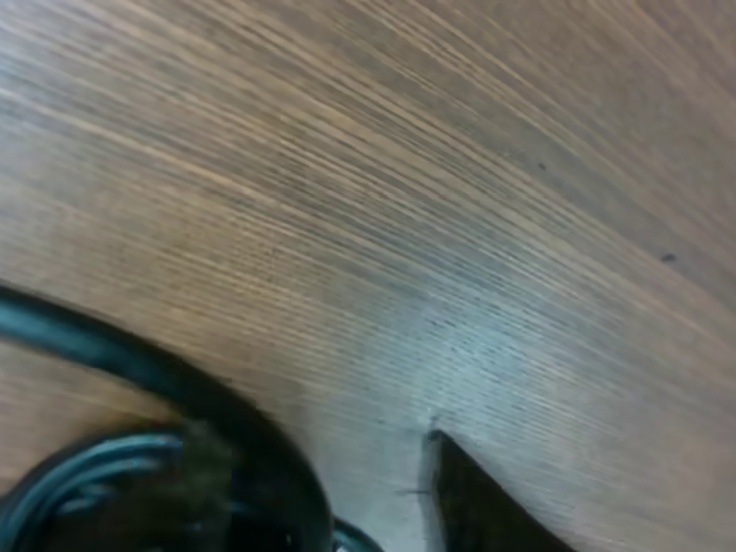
(1) Please report the distance between the lens and the surface at [0, 442].
Solution: Measured from the camera, the surface at [0, 442] is 4.9 inches away.
(2) distance from camera to the surface at [473, 522]?
Solution: From the viewpoint of this photo, the surface at [473, 522] is 2.9 inches away.
(3) Give me the depth of the surface at [252, 98].
Solution: The z-distance from the camera to the surface at [252, 98] is 5.1 inches.
(4) What distance separates the surface at [368, 512] from the camera?
Solution: The surface at [368, 512] appears at a camera distance of 6.9 inches.
(5) depth check: the surface at [623, 473] beyond the surface at [285, 221]?
Solution: yes
